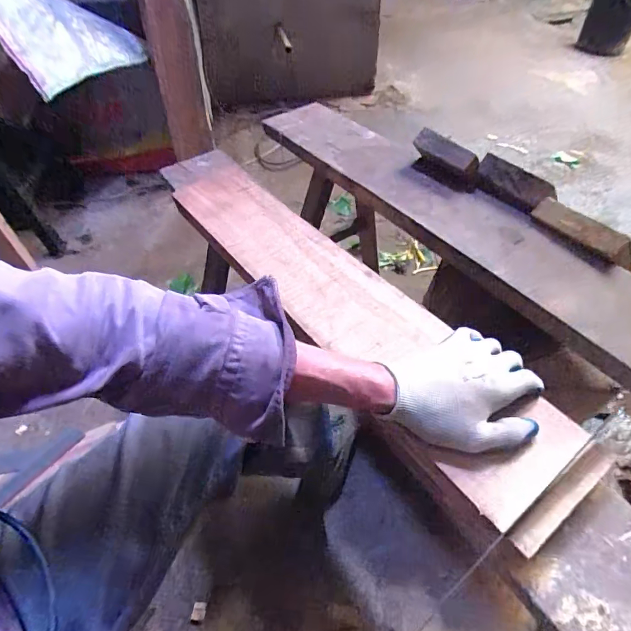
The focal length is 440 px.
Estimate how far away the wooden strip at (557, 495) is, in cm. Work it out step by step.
Edge pixels: (605, 451), (516, 549)
True span ≈ 11.2 cm
Span in the image = √((605 - 516)² + (549 - 451)²) = 132 px
Depth = focal length × true span / span in the image = 440 × 11.2 / 132 = 37.3 cm
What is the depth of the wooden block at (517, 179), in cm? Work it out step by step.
Edge pixels: (480, 161), (555, 199)
True span ≈ 13.5 cm
Span in the image = √((555 - 480)² + (199 - 161)²) = 84 px
Depth = focal length × true span / span in the image = 440 × 13.5 / 84 = 70.7 cm
